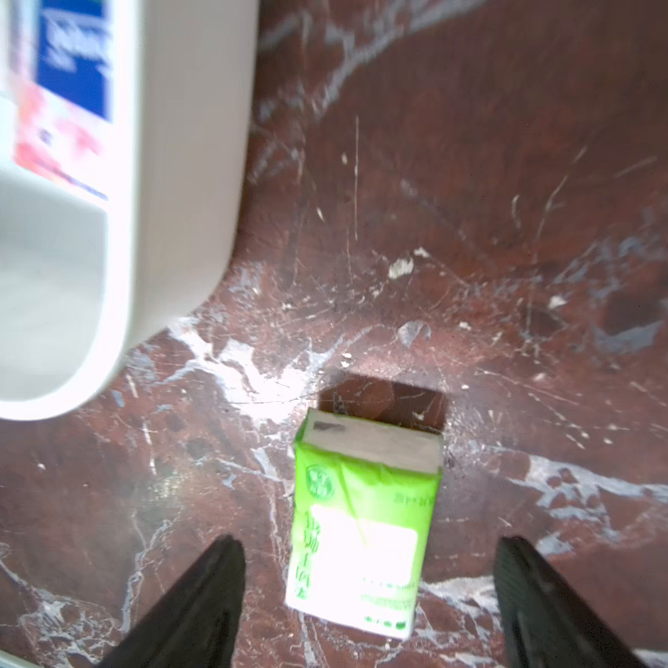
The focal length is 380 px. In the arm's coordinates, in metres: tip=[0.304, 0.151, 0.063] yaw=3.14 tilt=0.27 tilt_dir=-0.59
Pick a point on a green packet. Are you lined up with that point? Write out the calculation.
Green packet: at (367, 467)
Going straight down, the gripper lands at: (392, 467)
Error right in the image ≈ -0.008 m
Error up in the image ≈ -0.001 m
Image right, in the arm's axes = (cos(yaw), sin(yaw)) = (cos(3.14), sin(3.14)) = (-1.000, 0.002)
Image up, in the arm's axes = (-sin(yaw), cos(yaw)) = (-0.002, -1.000)
Move = error right × image right + error up × image up = -0.008 × (-1.000, 0.002) + (-0.001) × (-0.002, -1.000) = (0.008, 0.001) m
Goal = tip + move = (0.304, 0.151) + (0.008, 0.001) = (0.312, 0.152) m
Length of the move = √(0.008² + 0.001²) = 0.008 m
Lined up (within 0.02 m)? 0.008 < 0.02, so yes
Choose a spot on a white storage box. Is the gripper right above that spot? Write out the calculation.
White storage box: at (8, 330)
Going straight down, the gripper lands at: (392, 467)
Error right in the image ≈ -0.125 m
Error up in the image ≈ 0.040 m
Image right, in the arm's axes = (cos(yaw), sin(yaw)) = (cos(3.14), sin(3.14)) = (-1.000, 0.002)
Image up, in the arm's axes = (-sin(yaw), cos(yaw)) = (-0.002, -1.000)
Move = error right × image right + error up × image up = -0.125 × (-1.000, 0.002) + 0.040 × (-0.002, -1.000) = (0.125, -0.040) m
Goal = tip + move = (0.304, 0.151) + (0.125, -0.040) = (0.429, 0.111) m
Length of the move = √(0.125² + (-0.040)²) = 0.131 m
Lined up (within 0.02 m)? 0.131 ≥ 0.02, so no
